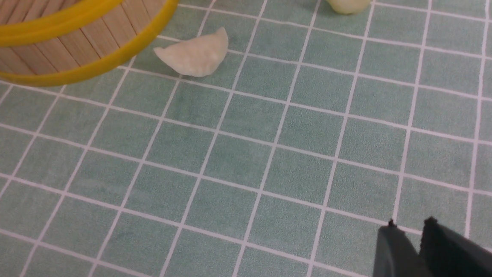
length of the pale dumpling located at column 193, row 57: 5.1 cm
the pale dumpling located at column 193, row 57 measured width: 3.1 cm
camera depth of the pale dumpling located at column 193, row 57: 31.9 cm
